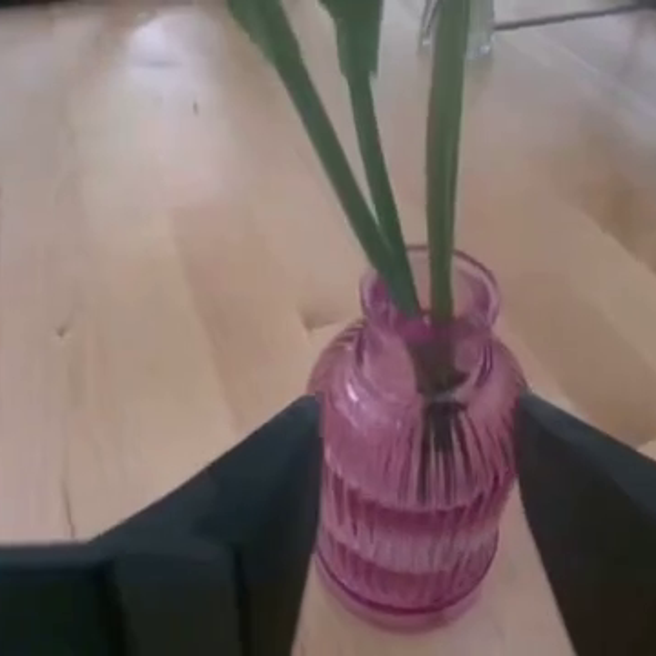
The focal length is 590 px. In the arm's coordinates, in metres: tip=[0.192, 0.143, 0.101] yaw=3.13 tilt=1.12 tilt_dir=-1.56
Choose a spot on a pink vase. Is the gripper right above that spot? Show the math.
Pink vase: pixel (420, 465)
Spot straight below the gripper: (425, 473)
Error right in the picture ≈ -0.001 m
Error up in the picture ≈ 0.001 m
Picture right, in the arm's axes = (cos(yaw), sin(yaw)) = (cos(3.13), sin(3.13)) = (-1.000, 0.012)
Picture up, in the arm's axes = (-sin(yaw), cos(yaw)) = (-0.012, -1.000)
Move = error right * picture right + error up * picture up = -0.001 * (-1.000, 0.012) + 0.001 * (-0.012, -1.000) = (0.001, -0.001) m
New position = tip + move = (0.192, 0.143) + (0.001, -0.001) = (0.193, 0.142) m
Length of the move = sqrt(0.001^2 + (-0.001)^2) = 0.001 m
Lined up (within 0.02 m)? 0.001 < 0.02, so yes
